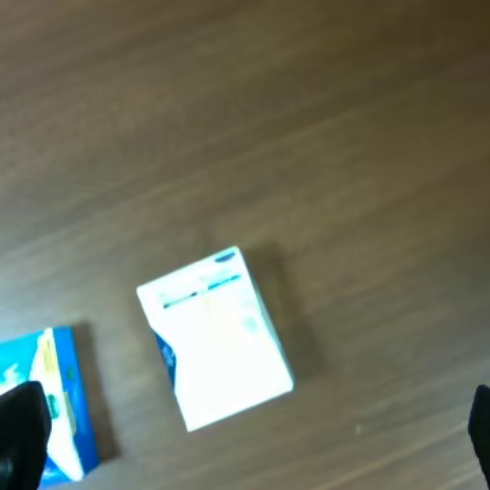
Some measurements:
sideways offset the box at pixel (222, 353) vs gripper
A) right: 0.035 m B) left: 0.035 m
B) left: 0.035 m
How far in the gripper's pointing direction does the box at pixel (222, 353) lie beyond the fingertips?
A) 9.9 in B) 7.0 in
B) 7.0 in
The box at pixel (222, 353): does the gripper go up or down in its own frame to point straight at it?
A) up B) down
B) down
